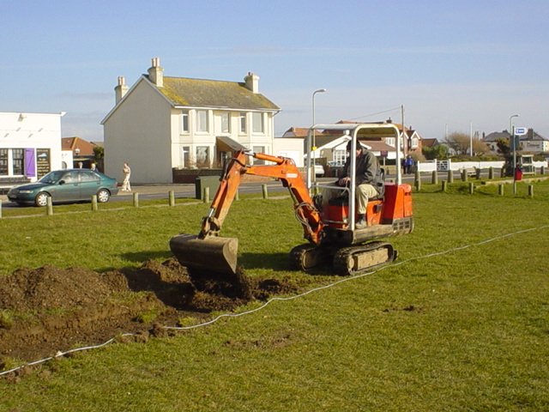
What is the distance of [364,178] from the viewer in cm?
1309

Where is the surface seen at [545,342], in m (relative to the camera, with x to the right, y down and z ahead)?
(3.23, 1.62, 8.58)

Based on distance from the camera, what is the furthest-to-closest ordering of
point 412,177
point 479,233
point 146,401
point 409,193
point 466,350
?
1. point 412,177
2. point 479,233
3. point 409,193
4. point 466,350
5. point 146,401

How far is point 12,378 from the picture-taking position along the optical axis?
7371mm

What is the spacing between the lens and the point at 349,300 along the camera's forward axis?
11023 mm

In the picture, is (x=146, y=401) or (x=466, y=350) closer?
(x=146, y=401)

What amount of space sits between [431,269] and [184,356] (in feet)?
21.8

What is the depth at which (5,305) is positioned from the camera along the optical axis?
380 inches

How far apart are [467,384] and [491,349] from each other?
1298mm

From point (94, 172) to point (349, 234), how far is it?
2040cm

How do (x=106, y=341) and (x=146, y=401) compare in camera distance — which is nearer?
(x=146, y=401)

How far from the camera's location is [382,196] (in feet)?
45.1

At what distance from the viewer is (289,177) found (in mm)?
12852

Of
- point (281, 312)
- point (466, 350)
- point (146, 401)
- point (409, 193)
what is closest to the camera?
point (146, 401)

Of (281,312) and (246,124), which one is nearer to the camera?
(281,312)

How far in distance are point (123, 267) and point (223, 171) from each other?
3460mm

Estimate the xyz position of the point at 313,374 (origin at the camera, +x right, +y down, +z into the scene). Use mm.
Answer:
(406, 1755, 7516)

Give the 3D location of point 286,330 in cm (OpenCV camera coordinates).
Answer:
(15, 160, 933)

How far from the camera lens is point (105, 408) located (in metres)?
6.59

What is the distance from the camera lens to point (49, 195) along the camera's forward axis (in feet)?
95.8

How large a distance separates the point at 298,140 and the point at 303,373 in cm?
6302

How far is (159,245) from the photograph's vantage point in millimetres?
16375

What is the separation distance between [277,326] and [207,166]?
48828 mm
